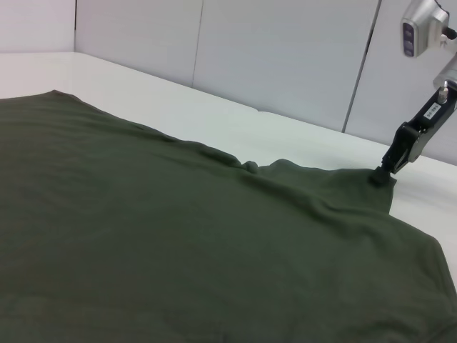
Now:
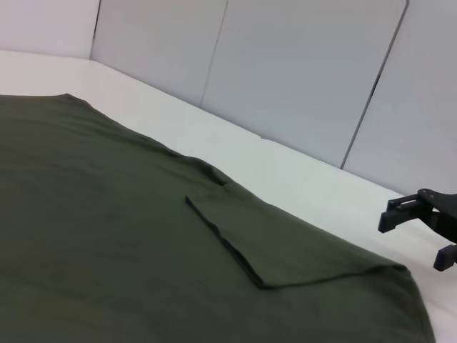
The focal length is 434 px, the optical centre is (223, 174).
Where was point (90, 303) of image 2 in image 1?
[102, 306]
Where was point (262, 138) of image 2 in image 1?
[259, 110]
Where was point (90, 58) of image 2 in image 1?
[74, 50]
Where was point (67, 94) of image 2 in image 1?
[54, 91]
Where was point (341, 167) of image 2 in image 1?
[343, 131]
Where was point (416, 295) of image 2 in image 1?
[435, 255]
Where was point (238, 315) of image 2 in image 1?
[256, 299]
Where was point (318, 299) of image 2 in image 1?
[335, 272]
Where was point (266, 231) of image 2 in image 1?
[274, 207]
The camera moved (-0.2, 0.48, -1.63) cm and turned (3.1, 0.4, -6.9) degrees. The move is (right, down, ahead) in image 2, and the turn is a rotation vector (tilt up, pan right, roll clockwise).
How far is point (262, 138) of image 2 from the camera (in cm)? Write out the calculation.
Match in image 1: (259, 110)
Lens distortion: small
Corrected for the turn = (259, 110) rotated by (-3.1, -0.4, 6.9) degrees = (262, 138)
Parallax in x = 262 - 262 = 0 px, too small to triangulate
Depth by eye ~ 100.2 cm
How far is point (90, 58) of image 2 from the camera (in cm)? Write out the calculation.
Match in image 1: (74, 50)
Lens distortion: small
Corrected for the turn = (74, 50) rotated by (-3.1, -0.4, 6.9) degrees = (87, 58)
Parallax in x = 87 - 90 = -3 px, too small to triangulate
Depth by eye ~ 123.7 cm
